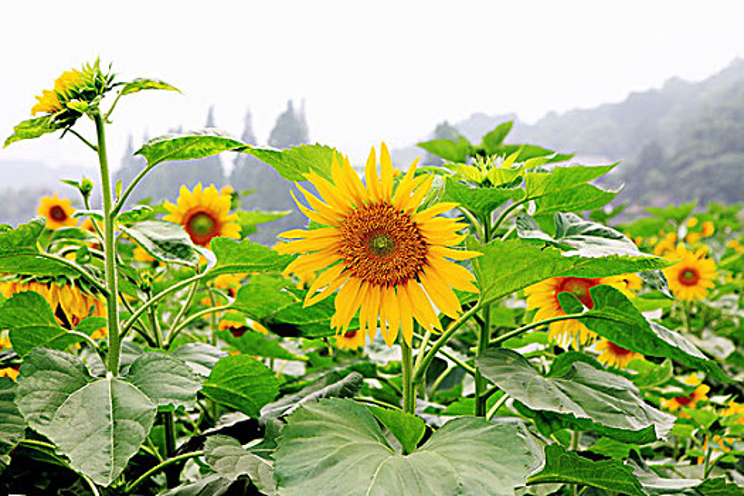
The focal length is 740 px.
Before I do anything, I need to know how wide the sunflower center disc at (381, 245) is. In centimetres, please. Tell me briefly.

The sunflower center disc at (381, 245) measures 8.1 centimetres across.

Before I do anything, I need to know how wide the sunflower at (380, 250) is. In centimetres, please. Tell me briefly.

The sunflower at (380, 250) measures 18.3 centimetres across.

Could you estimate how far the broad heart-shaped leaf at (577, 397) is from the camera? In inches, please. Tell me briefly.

The z-distance from the camera to the broad heart-shaped leaf at (577, 397) is 25.8 inches.

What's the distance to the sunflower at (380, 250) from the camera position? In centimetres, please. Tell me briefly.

The z-distance from the camera to the sunflower at (380, 250) is 66.7 centimetres.

